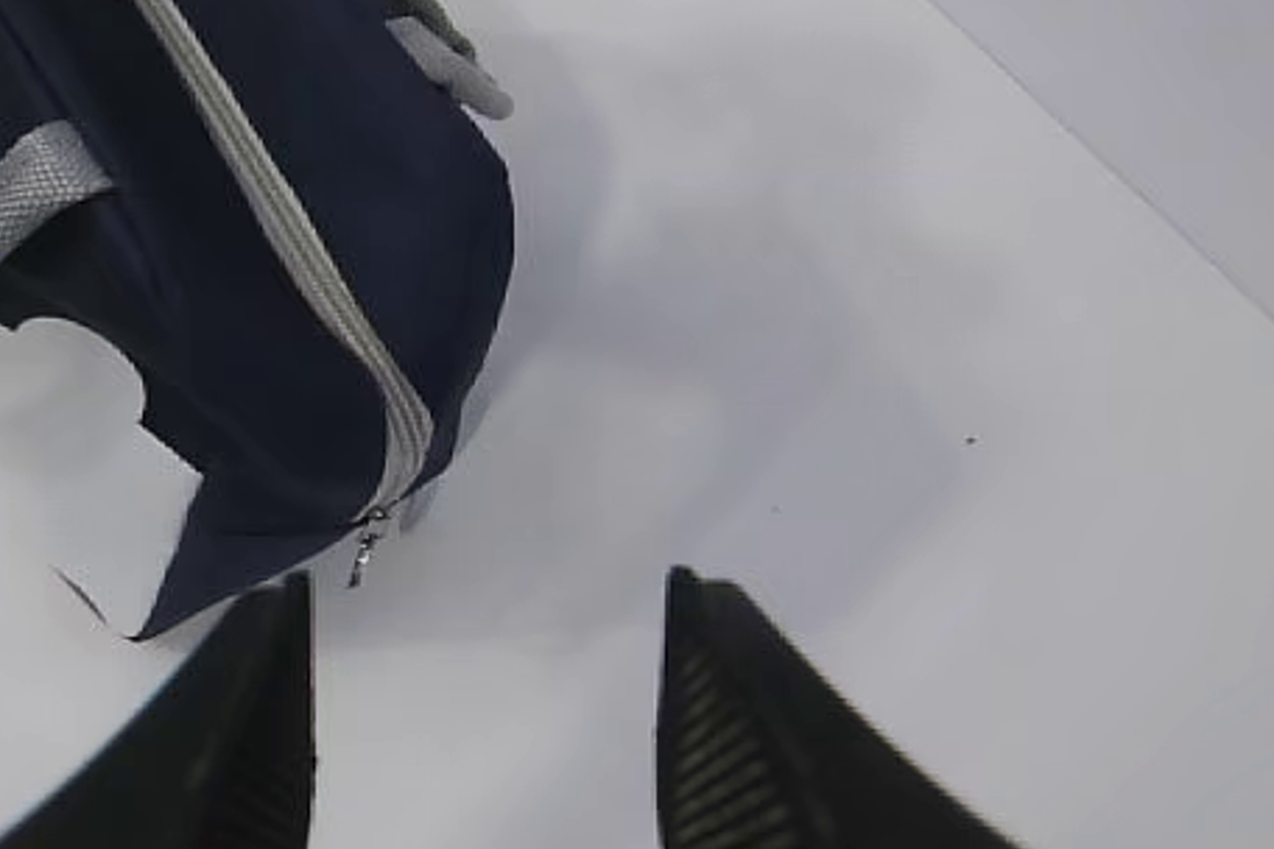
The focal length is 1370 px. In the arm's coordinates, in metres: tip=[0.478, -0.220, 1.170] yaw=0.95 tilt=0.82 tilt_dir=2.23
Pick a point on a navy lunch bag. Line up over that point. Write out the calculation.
Navy lunch bag: at (199, 152)
Going straight down, the gripper lands at: (142, 828)
Error right in the image ≈ -0.012 m, after correcting for the viewing angle (in raw pixels, the point is right of the landing spot)
Error up in the image ≈ 0.150 m
Image right, in the arm's axes = (cos(yaw), sin(yaw)) = (cos(0.95), sin(0.95)) = (0.582, 0.813)
Image up, in the arm's axes = (-sin(yaw), cos(yaw)) = (-0.813, 0.582)
Move = error right × image right + error up × image up = -0.012 × (0.582, 0.813) + 0.150 × (-0.813, 0.582) = (-0.129, 0.078) m
Goal = tip + move = (0.478, -0.220) + (-0.129, 0.078) = (0.349, -0.142) m
Distance to move = √((-0.129)² + 0.078²) = 0.151 m
Lined up before moving (within 0.02 m)? 0.151 ≥ 0.02, so no
